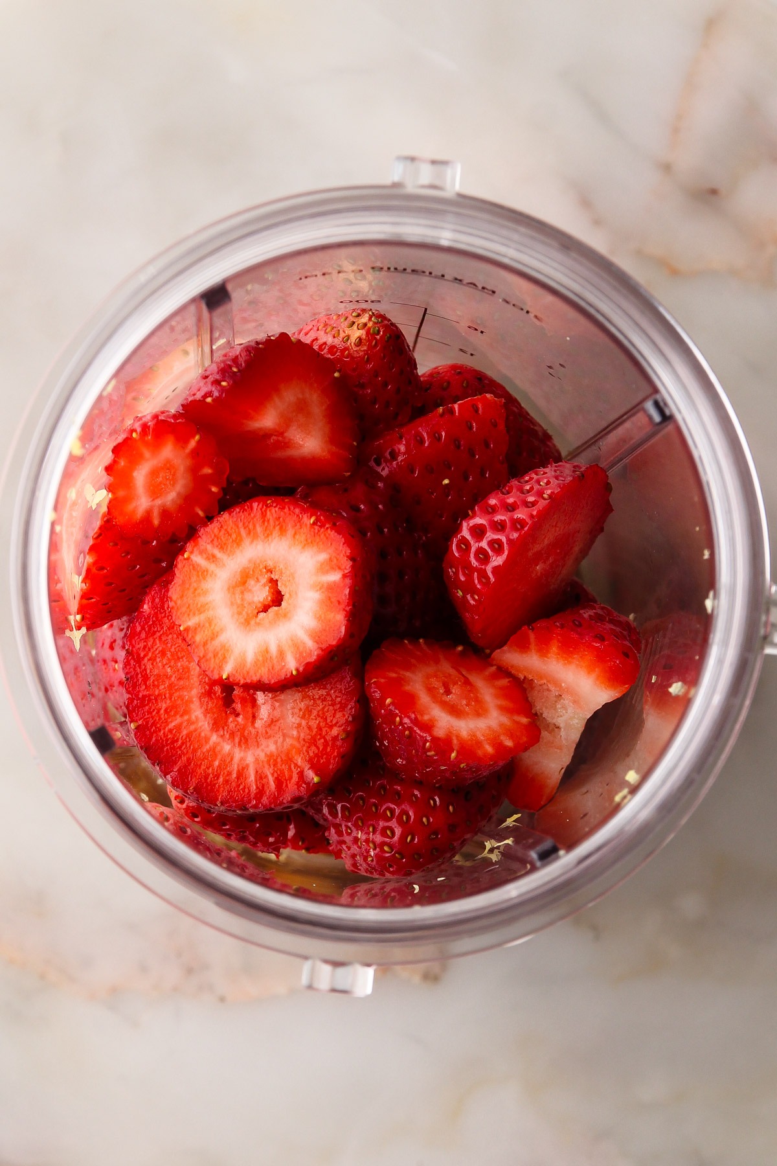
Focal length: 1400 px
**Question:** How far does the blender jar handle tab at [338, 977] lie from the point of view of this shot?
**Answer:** 0.201 metres

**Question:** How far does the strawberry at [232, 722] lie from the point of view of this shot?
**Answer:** 0.198 metres

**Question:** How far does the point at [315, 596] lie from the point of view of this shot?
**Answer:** 0.187 metres

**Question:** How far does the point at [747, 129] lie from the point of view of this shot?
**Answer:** 0.238 metres

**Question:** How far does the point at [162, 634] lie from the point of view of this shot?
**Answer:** 0.198 metres

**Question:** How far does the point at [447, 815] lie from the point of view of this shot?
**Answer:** 0.195 metres

